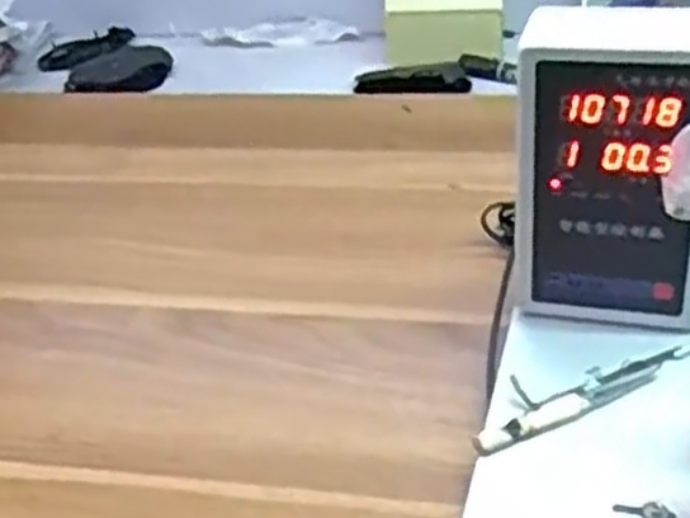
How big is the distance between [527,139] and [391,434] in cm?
18.8

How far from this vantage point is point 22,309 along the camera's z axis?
2.258 feet

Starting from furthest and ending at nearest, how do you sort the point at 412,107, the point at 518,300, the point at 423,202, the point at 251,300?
the point at 412,107 → the point at 423,202 → the point at 251,300 → the point at 518,300

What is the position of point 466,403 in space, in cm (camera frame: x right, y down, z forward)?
(7.2, 8.5, 59.0)

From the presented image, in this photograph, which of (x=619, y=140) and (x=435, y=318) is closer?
(x=619, y=140)

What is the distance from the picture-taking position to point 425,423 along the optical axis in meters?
0.58

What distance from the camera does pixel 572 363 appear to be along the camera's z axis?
22.55 inches

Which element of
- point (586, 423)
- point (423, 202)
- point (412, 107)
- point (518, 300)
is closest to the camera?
point (586, 423)

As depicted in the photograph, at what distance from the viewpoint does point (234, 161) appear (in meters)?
0.85

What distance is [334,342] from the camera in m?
0.66

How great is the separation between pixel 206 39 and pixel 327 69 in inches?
6.12

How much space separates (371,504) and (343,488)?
2.7 cm

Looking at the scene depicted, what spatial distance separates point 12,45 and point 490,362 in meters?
0.74

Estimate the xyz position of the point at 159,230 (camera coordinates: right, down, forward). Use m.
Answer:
(-0.145, -0.022, 0.775)

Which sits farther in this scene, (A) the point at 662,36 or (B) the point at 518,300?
(B) the point at 518,300

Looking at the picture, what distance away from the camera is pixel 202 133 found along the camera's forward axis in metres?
0.96

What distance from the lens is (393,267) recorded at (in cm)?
72.7

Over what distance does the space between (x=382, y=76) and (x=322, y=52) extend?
157 millimetres

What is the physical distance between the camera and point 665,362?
0.57 metres

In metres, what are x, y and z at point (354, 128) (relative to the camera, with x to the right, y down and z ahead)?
(0.009, -0.126, 0.961)

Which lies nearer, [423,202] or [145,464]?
[145,464]

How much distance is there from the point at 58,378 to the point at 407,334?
0.23m

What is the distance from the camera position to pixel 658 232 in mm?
569
